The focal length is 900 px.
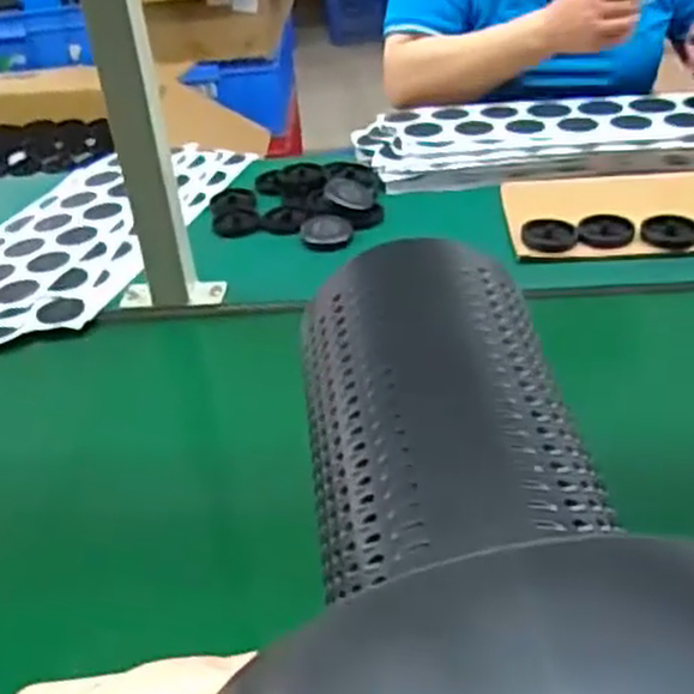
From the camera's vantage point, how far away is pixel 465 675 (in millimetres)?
115

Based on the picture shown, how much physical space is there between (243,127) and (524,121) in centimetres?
57.0

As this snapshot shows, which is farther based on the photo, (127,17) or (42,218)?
(42,218)

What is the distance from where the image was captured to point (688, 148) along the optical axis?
0.956 meters

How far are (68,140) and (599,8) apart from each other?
0.838m

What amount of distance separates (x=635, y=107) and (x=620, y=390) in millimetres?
341

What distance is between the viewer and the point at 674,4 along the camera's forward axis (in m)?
1.125

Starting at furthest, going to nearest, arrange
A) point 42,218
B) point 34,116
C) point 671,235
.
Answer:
point 34,116
point 42,218
point 671,235

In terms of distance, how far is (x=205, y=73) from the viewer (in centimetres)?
205.7

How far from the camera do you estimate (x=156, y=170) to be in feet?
2.481

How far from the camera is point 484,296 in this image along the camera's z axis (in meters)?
0.189

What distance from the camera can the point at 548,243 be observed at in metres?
0.860

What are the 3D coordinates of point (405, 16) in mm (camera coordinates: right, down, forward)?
(74, -415, 1118)

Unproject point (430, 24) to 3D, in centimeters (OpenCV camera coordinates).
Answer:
(10.5, -40.1, 111.1)

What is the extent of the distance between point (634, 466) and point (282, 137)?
63.42 inches

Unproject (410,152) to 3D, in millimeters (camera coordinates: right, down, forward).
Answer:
(70, -214, 988)

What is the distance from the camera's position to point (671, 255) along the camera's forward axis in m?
0.831

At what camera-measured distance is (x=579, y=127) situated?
3.235 ft

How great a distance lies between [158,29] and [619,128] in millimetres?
1282

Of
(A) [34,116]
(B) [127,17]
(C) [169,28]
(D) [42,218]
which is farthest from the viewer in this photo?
(C) [169,28]

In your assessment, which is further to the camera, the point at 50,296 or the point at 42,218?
the point at 42,218

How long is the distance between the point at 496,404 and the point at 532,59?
96.3 cm
